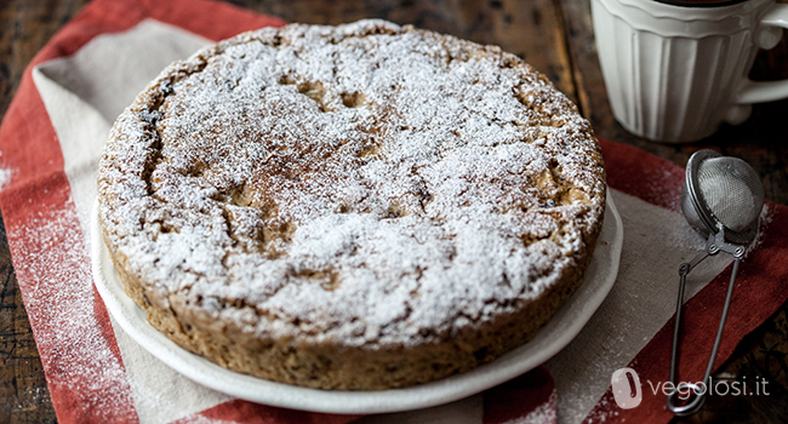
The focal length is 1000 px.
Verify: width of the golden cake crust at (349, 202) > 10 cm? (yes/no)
Yes
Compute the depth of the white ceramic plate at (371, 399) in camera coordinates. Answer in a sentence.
The camera is 40.6 cm from the white ceramic plate at (371, 399).
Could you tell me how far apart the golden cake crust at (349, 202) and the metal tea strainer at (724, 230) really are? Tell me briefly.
Somewhere around 18.5 cm.
